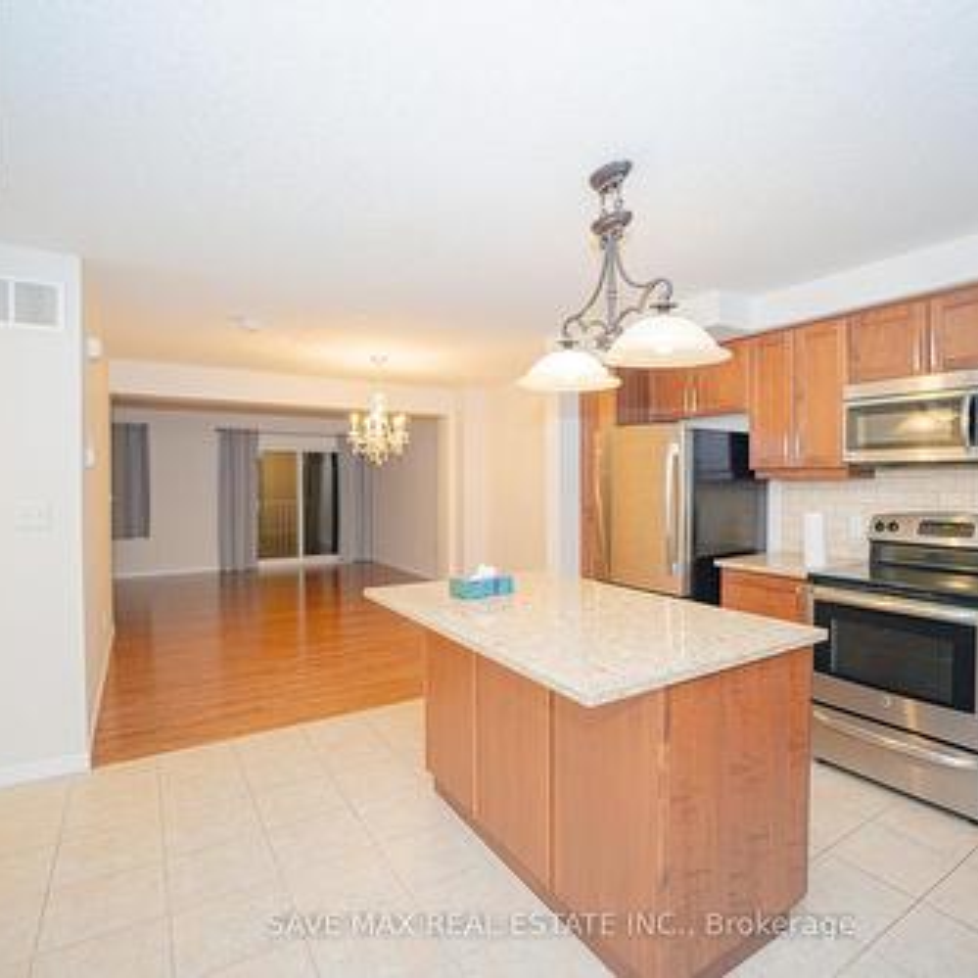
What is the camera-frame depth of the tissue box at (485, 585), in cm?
244.6
